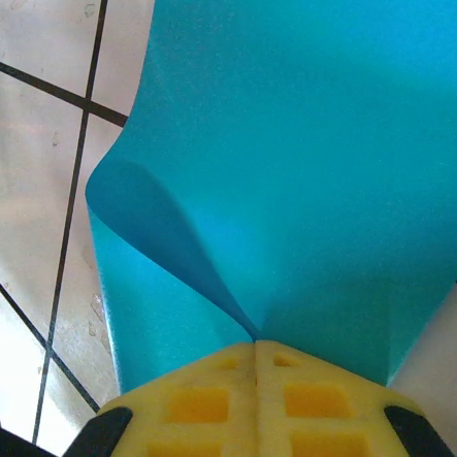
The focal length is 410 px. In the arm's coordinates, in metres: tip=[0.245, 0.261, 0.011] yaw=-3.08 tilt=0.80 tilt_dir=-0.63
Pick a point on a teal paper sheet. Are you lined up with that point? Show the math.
Teal paper sheet: pixel (339, 121)
Spot straight below the gripper: (258, 362)
Offset right in the picture ≈ 0.023 m
Offset up in the picture ≈ 0.052 m
Picture right, in the arm's axes = (cos(yaw), sin(yaw)) = (cos(-3.08), sin(-3.08)) = (-0.998, -0.062)
Picture up, in the arm's axes = (-sin(yaw), cos(yaw)) = (0.062, -0.998)
Move = offset right × picture right + offset up × picture up = 0.023 × (-0.998, -0.062) + 0.052 × (0.062, -0.998) = (-0.020, -0.053) m
Target = tip + move = (0.245, 0.261) + (-0.020, -0.053) = (0.225, 0.208) m
Distance to move = √((-0.020)² + (-0.053)²) = 0.057 m
Lined up (within 0.02 m)? 0.057 ≥ 0.02, so no
